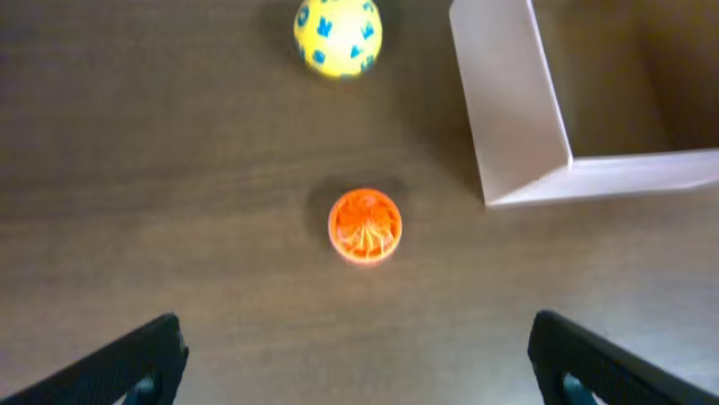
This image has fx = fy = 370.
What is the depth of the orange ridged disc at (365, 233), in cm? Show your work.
Physical size ≈ 5.2 cm
Edges: (365, 189), (365, 263)
Size in the image = 263 - 189 = 74 px
Depth = focal length * physical size / size in the image = 370 * 5.2 / 74 = 26.0 cm
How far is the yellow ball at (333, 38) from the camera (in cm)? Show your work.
Physical size ≈ 6.2 cm
Edges: (296, 38), (381, 38)
Size in the image = 381 - 296 = 85 px
Depth = focal length * physical size / size in the image = 370 * 6.2 / 85 = 27.0 cm
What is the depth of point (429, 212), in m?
0.288
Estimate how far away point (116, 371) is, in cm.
6.9
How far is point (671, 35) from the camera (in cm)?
32.4
